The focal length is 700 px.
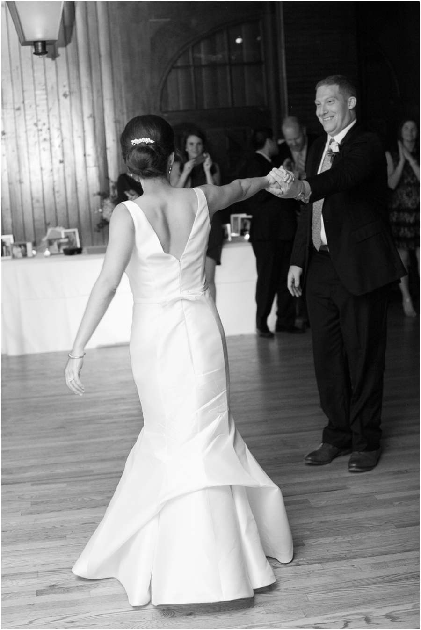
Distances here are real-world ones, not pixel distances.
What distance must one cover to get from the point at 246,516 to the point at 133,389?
2.85 metres

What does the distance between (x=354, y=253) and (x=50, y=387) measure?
114 inches

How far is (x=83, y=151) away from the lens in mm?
8344

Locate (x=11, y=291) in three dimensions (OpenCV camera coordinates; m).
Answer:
(-1.80, -0.22, 6.32)

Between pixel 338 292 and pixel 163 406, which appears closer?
pixel 163 406

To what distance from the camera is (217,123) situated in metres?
8.48

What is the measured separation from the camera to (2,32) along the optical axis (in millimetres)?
7922

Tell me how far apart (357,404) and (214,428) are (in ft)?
4.21

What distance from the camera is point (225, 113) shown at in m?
8.48

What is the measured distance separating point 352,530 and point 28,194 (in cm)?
668

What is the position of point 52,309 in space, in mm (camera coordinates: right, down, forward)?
(-1450, -47, 6395)

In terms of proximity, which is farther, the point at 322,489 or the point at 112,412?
the point at 112,412

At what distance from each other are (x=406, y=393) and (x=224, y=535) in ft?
8.75

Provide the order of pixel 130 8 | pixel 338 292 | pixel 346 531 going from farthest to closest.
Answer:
pixel 130 8, pixel 338 292, pixel 346 531

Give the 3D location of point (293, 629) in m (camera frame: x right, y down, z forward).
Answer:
(0.25, 0.95, 2.11)

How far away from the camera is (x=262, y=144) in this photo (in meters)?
6.39

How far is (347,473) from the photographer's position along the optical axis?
3.31m

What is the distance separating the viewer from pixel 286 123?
21.0 ft

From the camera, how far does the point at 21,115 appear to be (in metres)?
8.16

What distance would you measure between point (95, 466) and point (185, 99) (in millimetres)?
5901

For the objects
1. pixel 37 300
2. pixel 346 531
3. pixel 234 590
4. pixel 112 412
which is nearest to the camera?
pixel 234 590

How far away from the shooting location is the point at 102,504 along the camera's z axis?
3090 millimetres

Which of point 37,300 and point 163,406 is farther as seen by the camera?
point 37,300
